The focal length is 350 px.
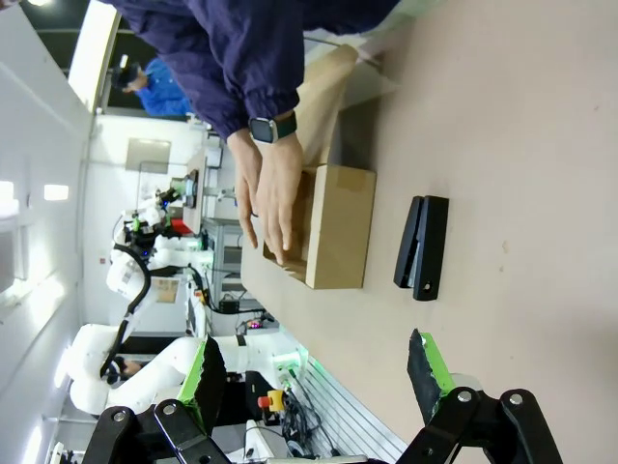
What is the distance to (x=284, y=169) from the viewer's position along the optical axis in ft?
1.631

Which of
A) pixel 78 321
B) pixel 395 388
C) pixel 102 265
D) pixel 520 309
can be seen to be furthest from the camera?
pixel 102 265

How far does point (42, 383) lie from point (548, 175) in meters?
4.456

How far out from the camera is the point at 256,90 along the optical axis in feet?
1.401

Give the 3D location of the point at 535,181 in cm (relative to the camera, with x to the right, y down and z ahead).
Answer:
(21.4, -5.6, 28.2)

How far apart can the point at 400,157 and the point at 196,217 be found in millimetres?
2067

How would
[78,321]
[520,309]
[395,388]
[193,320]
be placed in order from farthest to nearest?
[78,321] → [193,320] → [395,388] → [520,309]

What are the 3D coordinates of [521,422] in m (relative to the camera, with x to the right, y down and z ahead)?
(0.061, 0.053, 0.078)

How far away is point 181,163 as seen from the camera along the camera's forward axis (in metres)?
5.722

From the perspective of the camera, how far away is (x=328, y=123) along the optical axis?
1.644ft

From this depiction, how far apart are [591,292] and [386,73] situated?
422mm

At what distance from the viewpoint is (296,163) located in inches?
19.59

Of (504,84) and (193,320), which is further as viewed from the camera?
(193,320)

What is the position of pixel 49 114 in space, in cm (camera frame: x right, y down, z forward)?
(-292.4, -141.6, 300.4)

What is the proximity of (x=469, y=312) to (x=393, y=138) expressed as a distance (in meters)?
0.266

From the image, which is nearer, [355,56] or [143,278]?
[355,56]

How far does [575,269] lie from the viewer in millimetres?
241

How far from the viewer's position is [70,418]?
3131mm

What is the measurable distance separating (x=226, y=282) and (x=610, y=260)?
8.081ft

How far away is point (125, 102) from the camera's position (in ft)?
16.843

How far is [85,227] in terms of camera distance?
522.3 cm

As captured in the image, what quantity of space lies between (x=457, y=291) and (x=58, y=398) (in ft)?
16.038

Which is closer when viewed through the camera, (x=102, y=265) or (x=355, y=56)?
(x=355, y=56)
